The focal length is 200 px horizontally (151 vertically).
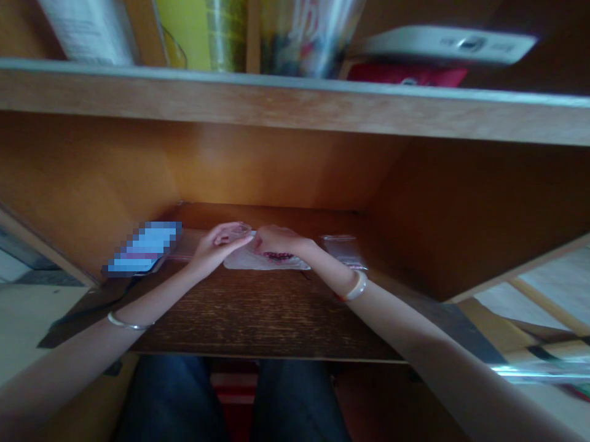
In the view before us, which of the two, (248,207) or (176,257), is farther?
(248,207)

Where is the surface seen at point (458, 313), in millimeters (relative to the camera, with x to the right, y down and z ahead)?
(256, 197, 361)

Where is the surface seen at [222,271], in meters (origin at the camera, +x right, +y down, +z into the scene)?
(-0.135, 0.125, 0.344)

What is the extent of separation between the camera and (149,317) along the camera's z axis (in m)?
0.226

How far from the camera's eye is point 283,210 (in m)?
0.610

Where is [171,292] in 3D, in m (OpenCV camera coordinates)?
(-0.173, 0.134, 0.250)

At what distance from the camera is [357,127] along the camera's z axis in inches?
5.08

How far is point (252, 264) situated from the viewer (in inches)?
14.51

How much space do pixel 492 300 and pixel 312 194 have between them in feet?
1.619

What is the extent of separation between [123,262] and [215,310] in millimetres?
193

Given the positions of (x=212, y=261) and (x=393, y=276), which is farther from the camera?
(x=393, y=276)

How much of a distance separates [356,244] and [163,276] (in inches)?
15.16

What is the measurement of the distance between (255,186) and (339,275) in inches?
14.54

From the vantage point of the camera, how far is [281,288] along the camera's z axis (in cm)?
33.9

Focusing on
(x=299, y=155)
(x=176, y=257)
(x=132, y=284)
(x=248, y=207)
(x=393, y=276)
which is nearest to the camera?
(x=132, y=284)

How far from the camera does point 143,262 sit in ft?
0.956

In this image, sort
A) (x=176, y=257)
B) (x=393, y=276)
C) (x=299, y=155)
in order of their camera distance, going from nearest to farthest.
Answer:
(x=176, y=257) < (x=393, y=276) < (x=299, y=155)

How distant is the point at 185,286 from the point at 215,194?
35.9 cm

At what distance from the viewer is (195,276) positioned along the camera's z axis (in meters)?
0.275

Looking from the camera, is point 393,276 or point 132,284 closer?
point 132,284

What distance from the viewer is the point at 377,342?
29.2cm

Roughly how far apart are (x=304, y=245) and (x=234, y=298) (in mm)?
163

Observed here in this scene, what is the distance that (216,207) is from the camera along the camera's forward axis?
1.849 ft
